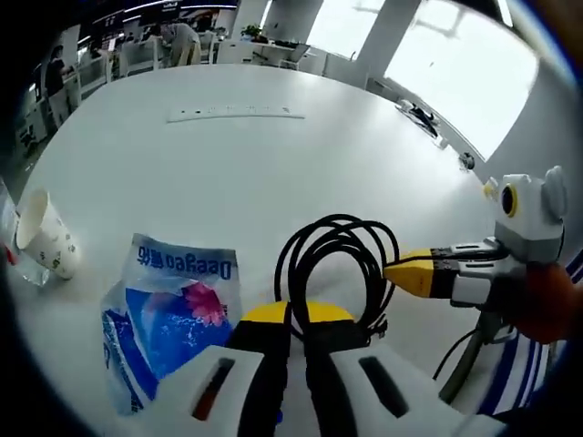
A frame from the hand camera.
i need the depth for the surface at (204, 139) 25.6 cm
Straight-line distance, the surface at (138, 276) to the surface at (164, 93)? 48.3 cm
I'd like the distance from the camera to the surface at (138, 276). 11.6 cm
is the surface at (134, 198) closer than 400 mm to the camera Yes
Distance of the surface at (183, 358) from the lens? 8.8 cm
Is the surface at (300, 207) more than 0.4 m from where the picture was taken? No
